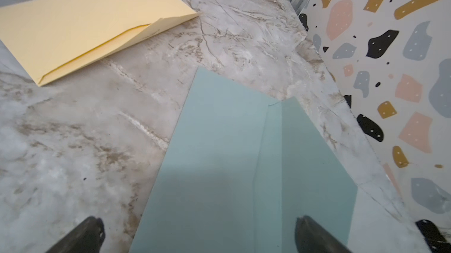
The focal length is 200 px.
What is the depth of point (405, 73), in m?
0.260
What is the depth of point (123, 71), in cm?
20.8
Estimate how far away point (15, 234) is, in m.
0.123
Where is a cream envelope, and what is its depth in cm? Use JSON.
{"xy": [58, 32], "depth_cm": 21.0}
